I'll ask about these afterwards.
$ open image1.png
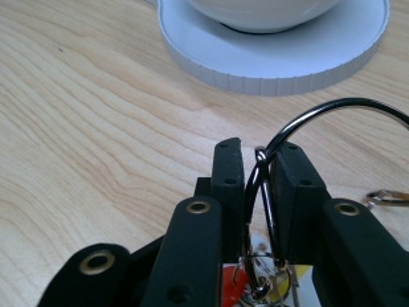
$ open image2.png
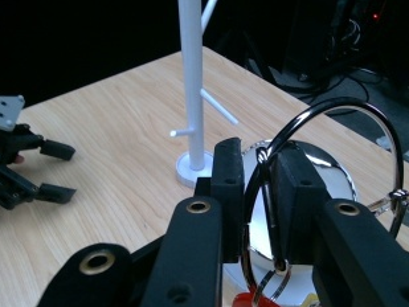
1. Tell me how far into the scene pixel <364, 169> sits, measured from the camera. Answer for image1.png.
145 mm
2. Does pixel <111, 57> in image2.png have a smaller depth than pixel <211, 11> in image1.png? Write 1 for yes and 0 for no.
0
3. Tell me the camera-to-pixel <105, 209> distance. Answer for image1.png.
156 mm
